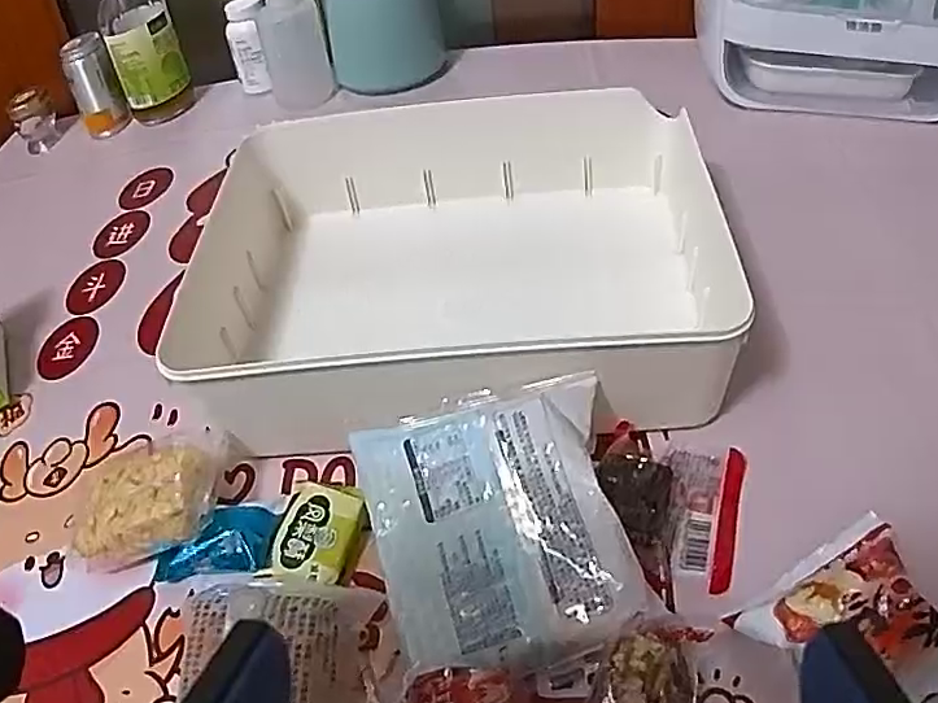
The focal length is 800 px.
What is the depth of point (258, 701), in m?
0.101
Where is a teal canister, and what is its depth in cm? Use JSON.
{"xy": [388, 18], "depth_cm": 65.0}
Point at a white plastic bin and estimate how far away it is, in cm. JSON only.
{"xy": [706, 369], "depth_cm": 39.7}
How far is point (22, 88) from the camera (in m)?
0.754
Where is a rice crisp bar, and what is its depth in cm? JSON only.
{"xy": [142, 498], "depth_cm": 38.7}
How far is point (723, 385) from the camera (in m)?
0.416
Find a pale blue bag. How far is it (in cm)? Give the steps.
Position in the image: (492, 537)
Opposite edges: (467, 402), (538, 664)
Size in pixels = sqrt((538 - 467)^2 + (664 - 402)^2) = 271 px
True size: about 13.0 cm
Distance = focal length * true size / size in pixels = 800 * 13.0 / 271 = 38.4 cm
